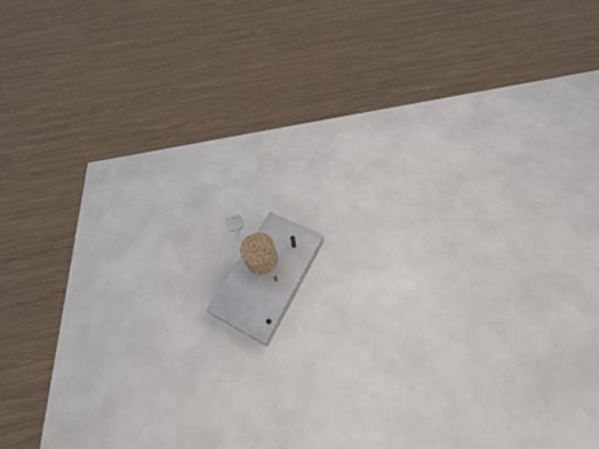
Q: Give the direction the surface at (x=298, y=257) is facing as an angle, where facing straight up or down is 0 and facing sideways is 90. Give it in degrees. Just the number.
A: 0
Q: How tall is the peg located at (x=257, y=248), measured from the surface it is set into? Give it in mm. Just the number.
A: 39
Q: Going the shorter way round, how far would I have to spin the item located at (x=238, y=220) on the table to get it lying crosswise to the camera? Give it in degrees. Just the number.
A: 74
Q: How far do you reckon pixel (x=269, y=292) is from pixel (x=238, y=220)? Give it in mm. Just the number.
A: 141
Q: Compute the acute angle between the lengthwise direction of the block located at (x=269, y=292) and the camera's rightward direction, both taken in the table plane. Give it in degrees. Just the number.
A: 62
